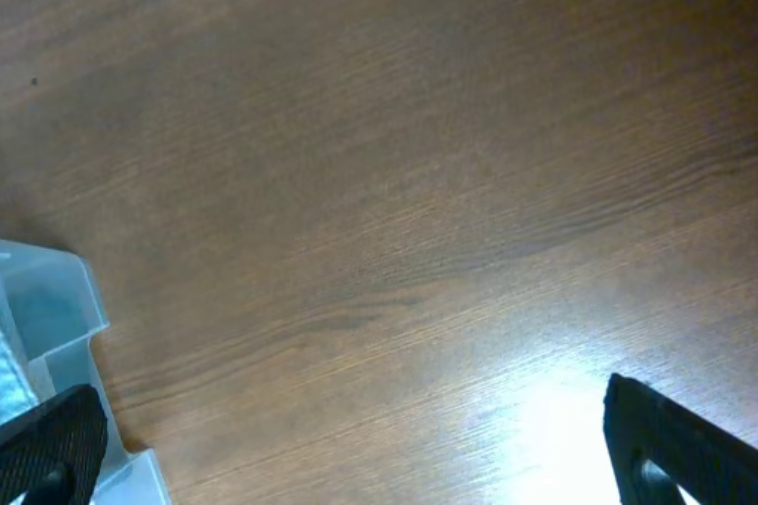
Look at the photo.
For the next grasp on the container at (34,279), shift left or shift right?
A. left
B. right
A
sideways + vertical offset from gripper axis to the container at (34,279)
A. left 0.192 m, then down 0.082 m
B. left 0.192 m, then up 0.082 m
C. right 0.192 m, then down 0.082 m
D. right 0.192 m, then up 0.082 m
A
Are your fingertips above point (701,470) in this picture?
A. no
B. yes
B
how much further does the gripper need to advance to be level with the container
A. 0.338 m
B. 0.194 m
B
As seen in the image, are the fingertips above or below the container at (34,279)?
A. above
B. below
B
